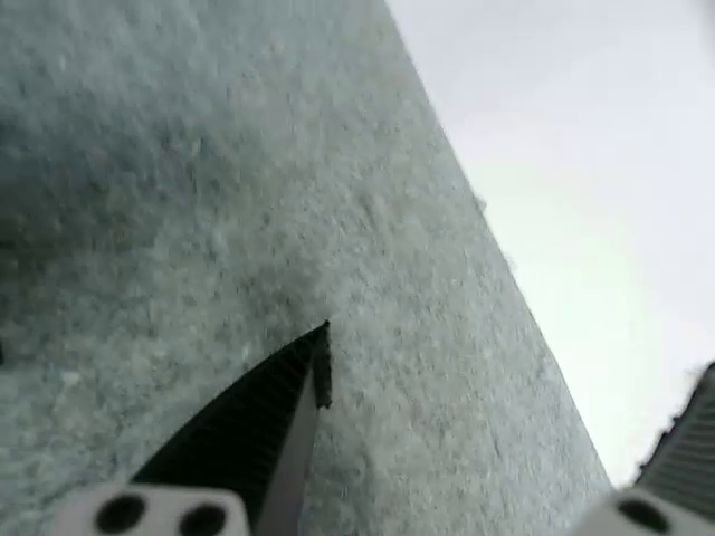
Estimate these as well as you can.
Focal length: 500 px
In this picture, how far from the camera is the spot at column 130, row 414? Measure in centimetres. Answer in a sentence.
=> The camera sees the spot at column 130, row 414 at a depth of 17.1cm.
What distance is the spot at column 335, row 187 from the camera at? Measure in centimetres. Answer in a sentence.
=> The camera depth at the spot at column 335, row 187 is 30.5cm.
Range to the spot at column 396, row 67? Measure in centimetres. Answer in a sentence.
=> The distance from the camera to the spot at column 396, row 67 comes out to 42.2cm.
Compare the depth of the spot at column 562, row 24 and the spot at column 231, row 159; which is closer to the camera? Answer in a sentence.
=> Of the two, the spot at column 562, row 24 and the spot at column 231, row 159, the one nearest the camera is the spot at column 231, row 159.
